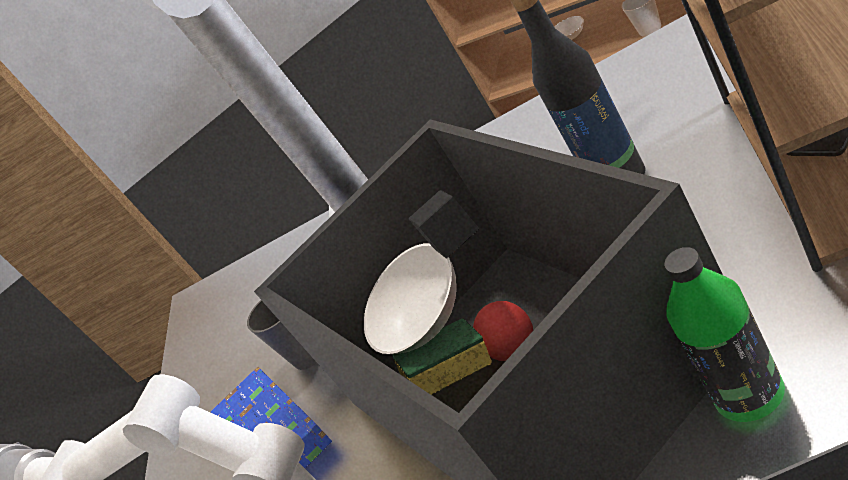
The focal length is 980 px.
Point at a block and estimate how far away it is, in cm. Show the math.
Location: (444, 223)
Edge pixels: (426, 203), (462, 243)
Apparent size = sqrt((462 - 426)^2 + (243 - 203)^2) = 54 px
Actual size ≈ 6.1 cm
Depth = focal length * actual size / apparent size = 980 * 6.1 / 54 = 110.7 cm
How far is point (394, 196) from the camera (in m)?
1.179
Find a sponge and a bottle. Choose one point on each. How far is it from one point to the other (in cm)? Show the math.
Sponge: pixel (444, 358), depth ≈ 107.6 cm
Bottle: pixel (576, 94), depth ≈ 117.3 cm
Offset across the image ≈ 34.6 cm
Depth offset = 117.3 - 107.6 = 9.7 cm
Total distance = sqrt(offset across the image^2 + depth offset^2) = sqrt(34.6^2 + 9.7^2) = 35.9 cm
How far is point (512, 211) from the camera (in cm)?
118.8
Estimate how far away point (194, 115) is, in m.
3.918
